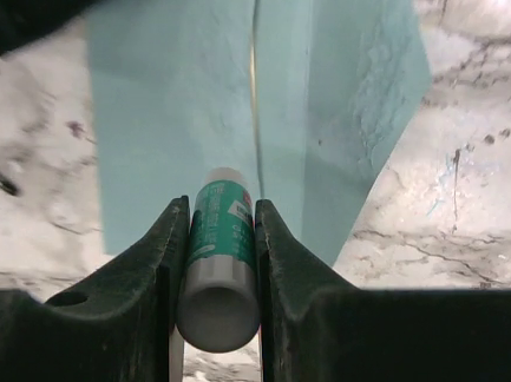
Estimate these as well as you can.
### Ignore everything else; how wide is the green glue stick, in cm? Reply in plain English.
1.7 centimeters

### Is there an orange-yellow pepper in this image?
No.

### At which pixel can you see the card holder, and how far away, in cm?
I don't see the card holder anywhere in the frame.

